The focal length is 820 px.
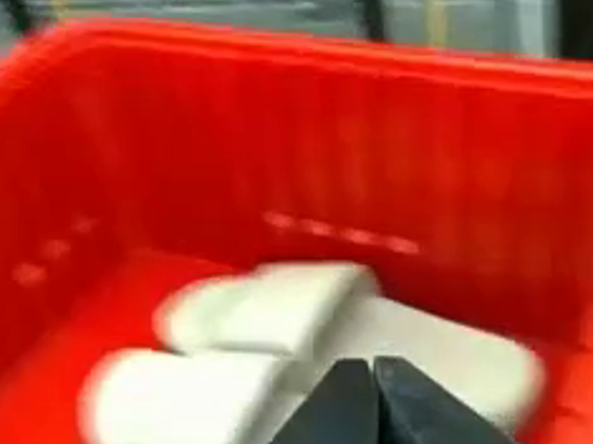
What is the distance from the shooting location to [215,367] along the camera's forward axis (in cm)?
51.9

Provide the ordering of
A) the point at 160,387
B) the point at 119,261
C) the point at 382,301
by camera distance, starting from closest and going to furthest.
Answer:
1. the point at 160,387
2. the point at 382,301
3. the point at 119,261

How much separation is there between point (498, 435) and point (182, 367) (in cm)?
46.8

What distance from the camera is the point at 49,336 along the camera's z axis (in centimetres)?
63.3

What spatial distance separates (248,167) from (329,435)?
54.7 centimetres

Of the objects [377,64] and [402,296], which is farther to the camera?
[402,296]

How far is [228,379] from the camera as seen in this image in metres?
0.50

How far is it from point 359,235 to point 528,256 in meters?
0.12

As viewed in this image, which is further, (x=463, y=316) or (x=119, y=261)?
(x=119, y=261)

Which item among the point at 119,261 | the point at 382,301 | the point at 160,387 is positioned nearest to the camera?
the point at 160,387

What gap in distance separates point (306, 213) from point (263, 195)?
0.120ft

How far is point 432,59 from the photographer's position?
512 millimetres

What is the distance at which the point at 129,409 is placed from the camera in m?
0.52

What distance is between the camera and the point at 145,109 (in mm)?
639

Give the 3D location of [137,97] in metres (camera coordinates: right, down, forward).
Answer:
(-0.123, -0.096, 0.635)

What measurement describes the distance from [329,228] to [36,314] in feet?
0.76

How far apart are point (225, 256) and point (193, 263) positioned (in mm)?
35

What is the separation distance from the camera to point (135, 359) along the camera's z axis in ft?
1.84

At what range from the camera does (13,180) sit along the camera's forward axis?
0.58 m

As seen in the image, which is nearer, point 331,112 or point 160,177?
point 331,112

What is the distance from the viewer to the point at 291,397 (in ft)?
1.67

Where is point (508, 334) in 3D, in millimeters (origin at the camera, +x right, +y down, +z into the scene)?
(153, 82, 590)

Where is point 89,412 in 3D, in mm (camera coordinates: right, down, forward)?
(-148, 136, 575)
